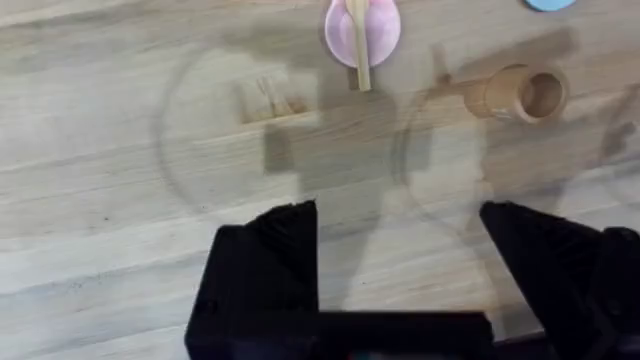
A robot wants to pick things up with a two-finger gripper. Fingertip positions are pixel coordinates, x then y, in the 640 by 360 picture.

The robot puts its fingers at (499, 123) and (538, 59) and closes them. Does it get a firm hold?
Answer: Yes

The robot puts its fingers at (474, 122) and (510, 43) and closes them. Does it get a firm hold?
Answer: No

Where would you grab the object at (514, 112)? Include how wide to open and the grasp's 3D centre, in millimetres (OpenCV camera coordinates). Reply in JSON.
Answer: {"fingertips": [[517, 130], [530, 56]], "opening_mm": 77, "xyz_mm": [222, -96, 392]}

